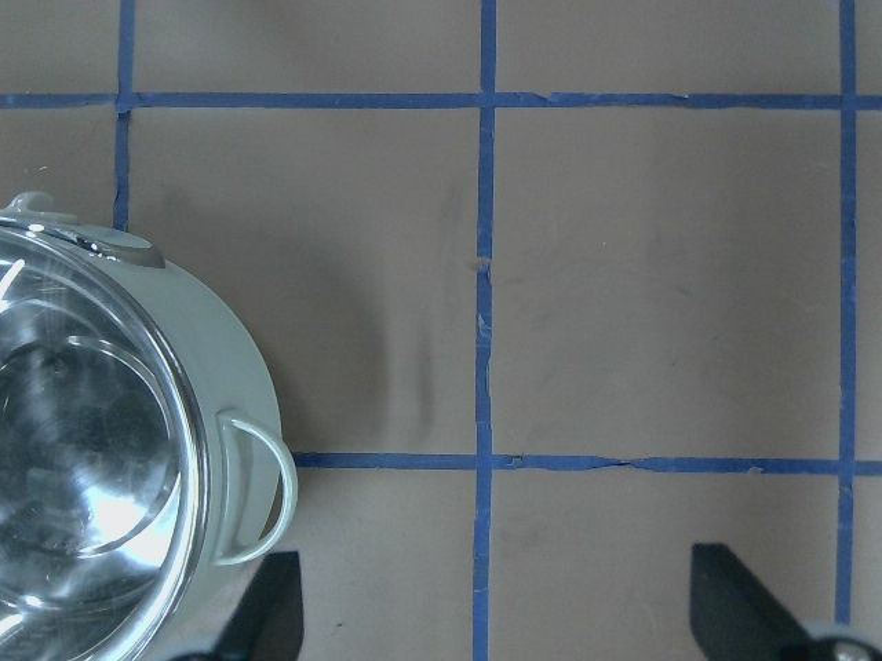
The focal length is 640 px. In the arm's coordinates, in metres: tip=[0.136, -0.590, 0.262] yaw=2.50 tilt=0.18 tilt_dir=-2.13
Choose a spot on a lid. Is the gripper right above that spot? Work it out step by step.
Lid: at (99, 437)
Going straight down, the gripper lands at: (470, 444)
Error right in the image: about -0.222 m
Error up in the image: about 0.014 m
Image right, in the arm's axes = (cos(yaw), sin(yaw)) = (cos(2.50), sin(2.50)) = (-0.801, 0.598)
Image up, in the arm's axes = (-sin(yaw), cos(yaw)) = (-0.598, -0.801)
Move = error right * image right + error up * image up = -0.222 * (-0.801, 0.598) + 0.014 * (-0.598, -0.801) = (0.169, -0.144) m
Target = tip + move = (0.136, -0.590) + (0.169, -0.144) = (0.305, -0.734) m
Distance to move = sqrt(0.169^2 + (-0.144)^2) = 0.222 m
Lined up (within 0.02 m)? 0.222 >= 0.02, so no
